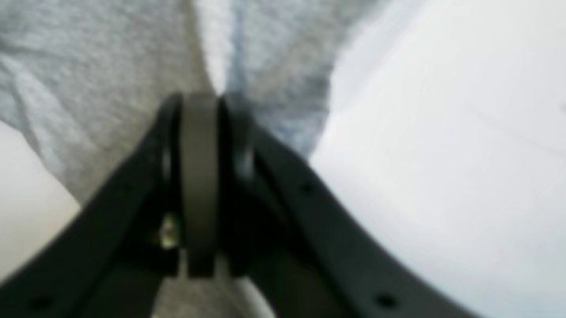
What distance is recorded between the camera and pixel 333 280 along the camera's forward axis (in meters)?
0.07

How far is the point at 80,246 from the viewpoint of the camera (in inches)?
2.57

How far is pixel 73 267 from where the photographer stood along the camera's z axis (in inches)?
2.40

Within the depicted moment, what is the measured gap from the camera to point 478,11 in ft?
0.36

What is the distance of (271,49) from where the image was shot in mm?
123

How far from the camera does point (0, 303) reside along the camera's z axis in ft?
0.17

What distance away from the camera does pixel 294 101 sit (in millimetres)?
122
